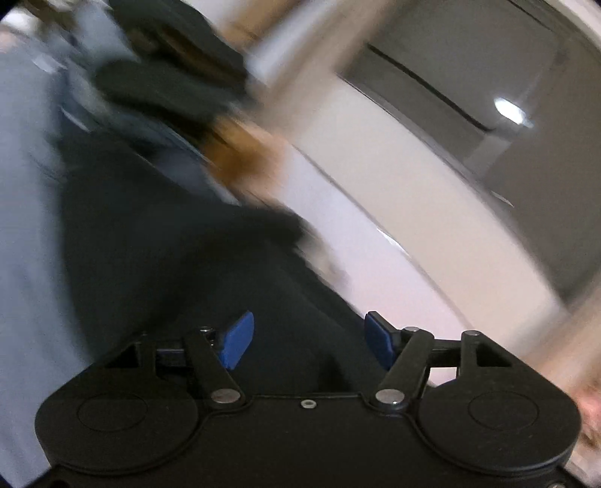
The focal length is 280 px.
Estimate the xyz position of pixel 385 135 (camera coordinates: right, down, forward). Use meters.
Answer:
(0.317, -0.461, 1.067)

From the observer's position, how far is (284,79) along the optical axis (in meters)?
1.10

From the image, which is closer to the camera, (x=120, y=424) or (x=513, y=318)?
(x=120, y=424)

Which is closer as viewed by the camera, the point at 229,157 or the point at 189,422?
the point at 189,422

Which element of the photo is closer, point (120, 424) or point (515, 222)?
point (120, 424)

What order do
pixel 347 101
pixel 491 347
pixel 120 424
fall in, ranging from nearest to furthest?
pixel 120 424, pixel 491 347, pixel 347 101

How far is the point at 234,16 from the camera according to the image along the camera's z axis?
115.0 cm

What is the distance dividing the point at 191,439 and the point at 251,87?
17.96 inches

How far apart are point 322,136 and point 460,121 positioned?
2.030 feet

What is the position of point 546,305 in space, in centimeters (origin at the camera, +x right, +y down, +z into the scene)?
(101.2, 24.5, 85.2)

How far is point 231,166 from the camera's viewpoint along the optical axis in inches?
41.89

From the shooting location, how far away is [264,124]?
117.1 cm

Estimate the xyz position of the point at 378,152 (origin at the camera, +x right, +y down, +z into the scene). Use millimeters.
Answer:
(287, -387, 1083)

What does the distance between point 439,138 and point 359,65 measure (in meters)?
0.52

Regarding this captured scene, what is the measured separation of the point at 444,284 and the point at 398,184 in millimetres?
443

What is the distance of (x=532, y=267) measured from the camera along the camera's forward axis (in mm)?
884

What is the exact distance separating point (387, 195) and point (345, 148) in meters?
0.27

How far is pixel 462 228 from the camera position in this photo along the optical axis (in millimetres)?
986

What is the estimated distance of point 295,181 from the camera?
122.8 cm

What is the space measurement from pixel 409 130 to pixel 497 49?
2.351 ft

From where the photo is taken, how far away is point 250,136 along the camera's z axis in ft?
3.17

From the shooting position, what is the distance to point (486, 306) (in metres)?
0.97

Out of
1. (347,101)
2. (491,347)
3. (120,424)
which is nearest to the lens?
(120,424)
